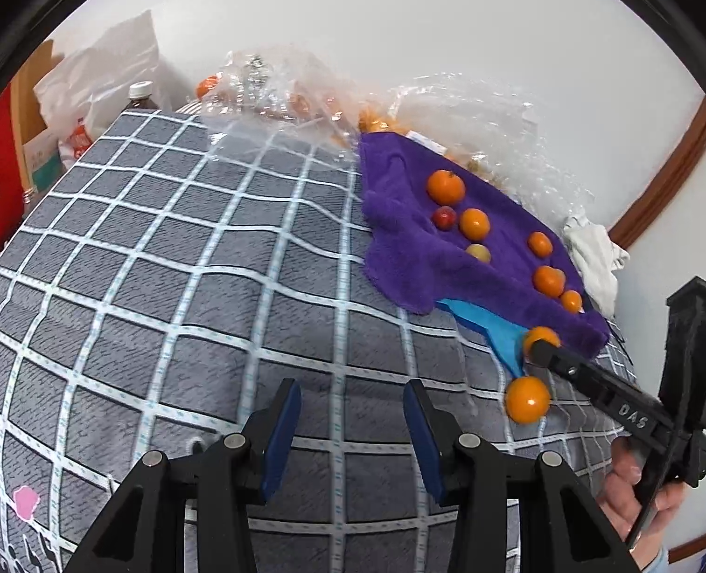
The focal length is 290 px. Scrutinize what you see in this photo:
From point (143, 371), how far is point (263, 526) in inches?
3.22

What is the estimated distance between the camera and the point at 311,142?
264 mm

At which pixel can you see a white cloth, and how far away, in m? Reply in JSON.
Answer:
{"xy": [595, 255], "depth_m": 0.382}

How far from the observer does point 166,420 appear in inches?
3.47

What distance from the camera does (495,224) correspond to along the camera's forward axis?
34.8cm

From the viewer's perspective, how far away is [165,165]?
17.7 centimetres

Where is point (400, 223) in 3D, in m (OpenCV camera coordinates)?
(0.029, -0.039, 0.171)

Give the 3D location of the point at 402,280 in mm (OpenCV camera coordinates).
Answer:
(31, -4, 178)

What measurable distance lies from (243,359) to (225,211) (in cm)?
10.5

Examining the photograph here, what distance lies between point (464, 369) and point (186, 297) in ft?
0.560

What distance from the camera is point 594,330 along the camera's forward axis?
0.246 metres

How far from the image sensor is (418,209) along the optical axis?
0.218m

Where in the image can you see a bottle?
[140,96]

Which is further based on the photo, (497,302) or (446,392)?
(497,302)

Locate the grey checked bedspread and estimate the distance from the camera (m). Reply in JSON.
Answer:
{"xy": [171, 293], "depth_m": 0.124}

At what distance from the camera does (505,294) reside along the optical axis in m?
0.204

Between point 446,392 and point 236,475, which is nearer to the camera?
point 236,475

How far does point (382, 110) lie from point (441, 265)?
12.09 inches

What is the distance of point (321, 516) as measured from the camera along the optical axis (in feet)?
0.291

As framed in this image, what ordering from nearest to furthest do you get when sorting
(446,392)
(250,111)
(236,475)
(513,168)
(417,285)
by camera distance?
(236,475) → (446,392) → (417,285) → (250,111) → (513,168)

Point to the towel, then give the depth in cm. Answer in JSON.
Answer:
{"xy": [427, 251], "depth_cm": 16.9}

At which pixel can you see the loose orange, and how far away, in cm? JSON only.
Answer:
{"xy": [527, 400], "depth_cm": 15.4}
